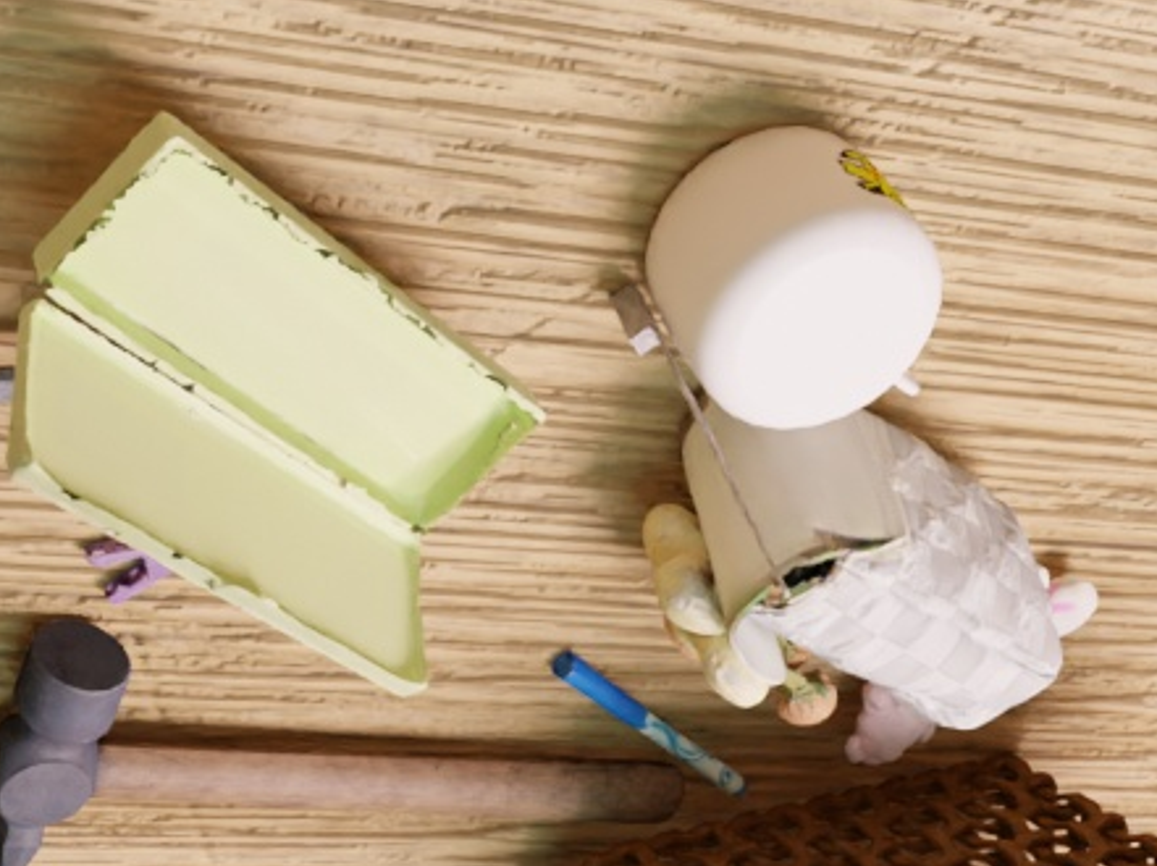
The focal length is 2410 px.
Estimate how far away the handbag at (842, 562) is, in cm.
96.3
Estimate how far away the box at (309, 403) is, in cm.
79.2
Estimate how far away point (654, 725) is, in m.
1.058
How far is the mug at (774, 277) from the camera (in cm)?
87.3
